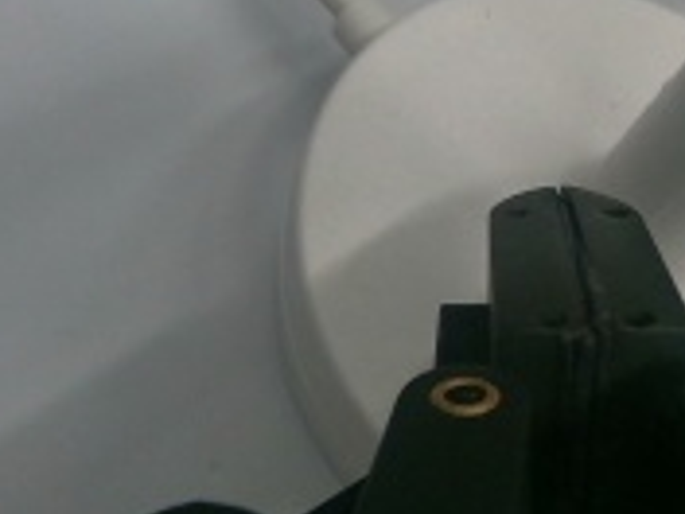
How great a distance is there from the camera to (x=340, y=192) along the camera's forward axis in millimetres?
119

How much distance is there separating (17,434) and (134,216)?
0.037 metres

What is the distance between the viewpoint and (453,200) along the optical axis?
0.398ft

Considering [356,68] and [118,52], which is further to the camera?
[118,52]

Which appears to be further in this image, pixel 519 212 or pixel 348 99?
pixel 348 99

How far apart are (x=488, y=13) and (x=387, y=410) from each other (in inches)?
2.72

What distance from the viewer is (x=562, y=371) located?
2.90 inches

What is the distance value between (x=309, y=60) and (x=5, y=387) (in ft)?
0.253

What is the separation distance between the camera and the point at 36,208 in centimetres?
14.3

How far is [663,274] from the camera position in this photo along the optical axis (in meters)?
0.079

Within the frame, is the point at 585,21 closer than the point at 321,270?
No

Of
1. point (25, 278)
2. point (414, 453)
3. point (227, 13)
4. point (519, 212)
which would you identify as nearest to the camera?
point (414, 453)

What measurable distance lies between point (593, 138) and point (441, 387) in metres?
0.072

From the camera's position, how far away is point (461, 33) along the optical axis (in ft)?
0.437

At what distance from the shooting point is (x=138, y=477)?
0.425 ft

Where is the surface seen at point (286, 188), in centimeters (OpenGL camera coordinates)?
(-0.9, 1.2, -15.2)

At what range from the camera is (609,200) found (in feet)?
0.307

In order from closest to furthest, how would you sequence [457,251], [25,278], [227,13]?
[457,251] < [25,278] < [227,13]

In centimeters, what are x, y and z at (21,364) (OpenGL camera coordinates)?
(-4.6, -1.5, -13.3)

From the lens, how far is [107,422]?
132 mm

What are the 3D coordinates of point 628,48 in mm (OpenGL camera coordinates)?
(49, 36, -138)

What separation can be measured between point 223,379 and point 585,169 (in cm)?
6.5

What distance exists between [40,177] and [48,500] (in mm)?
51
